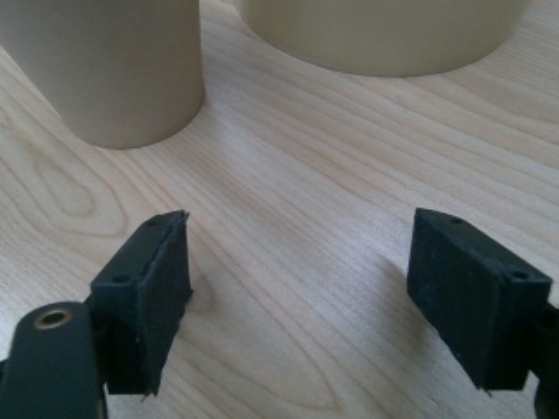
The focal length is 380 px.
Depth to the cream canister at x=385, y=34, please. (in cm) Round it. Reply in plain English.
The cream canister at x=385, y=34 lies at roughly 14 centimeters from the camera.
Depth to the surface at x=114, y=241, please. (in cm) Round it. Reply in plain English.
The surface at x=114, y=241 lies at roughly 11 centimeters from the camera.
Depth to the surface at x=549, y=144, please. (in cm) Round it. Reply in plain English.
The surface at x=549, y=144 lies at roughly 14 centimeters from the camera.
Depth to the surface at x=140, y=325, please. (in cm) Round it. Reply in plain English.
The surface at x=140, y=325 lies at roughly 6 centimeters from the camera.
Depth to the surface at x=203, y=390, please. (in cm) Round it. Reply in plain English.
The surface at x=203, y=390 lies at roughly 9 centimeters from the camera.
